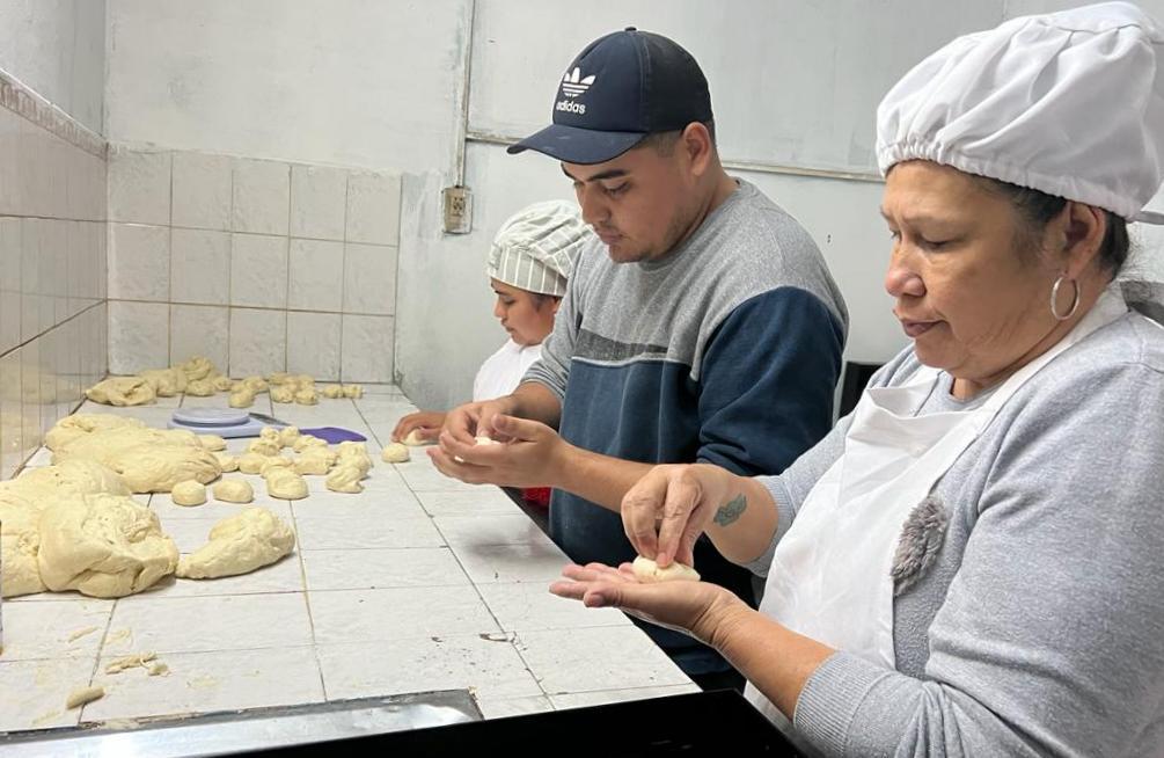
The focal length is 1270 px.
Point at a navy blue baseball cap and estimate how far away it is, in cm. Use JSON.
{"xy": [621, 96], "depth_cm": 175.8}
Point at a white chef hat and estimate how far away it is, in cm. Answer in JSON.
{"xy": [539, 247], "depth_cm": 250.8}
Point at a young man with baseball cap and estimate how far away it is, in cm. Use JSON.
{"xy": [658, 321], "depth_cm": 183.2}
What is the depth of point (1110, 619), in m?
1.093
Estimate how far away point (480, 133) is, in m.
3.070
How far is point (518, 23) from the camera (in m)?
3.060
